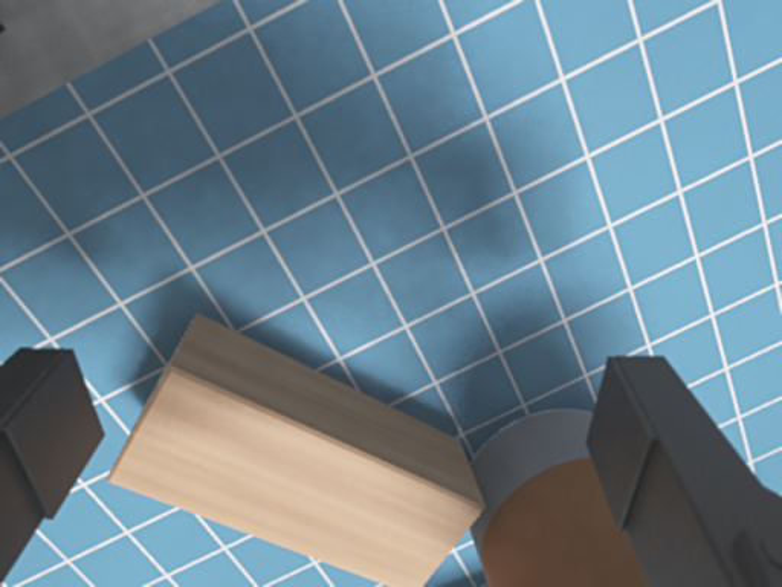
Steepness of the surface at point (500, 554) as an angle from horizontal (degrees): 90 degrees
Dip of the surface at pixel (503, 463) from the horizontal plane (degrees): 90 degrees
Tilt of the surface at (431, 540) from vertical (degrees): 90 degrees
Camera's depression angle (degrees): 68 degrees
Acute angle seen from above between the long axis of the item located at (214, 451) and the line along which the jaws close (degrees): 32 degrees
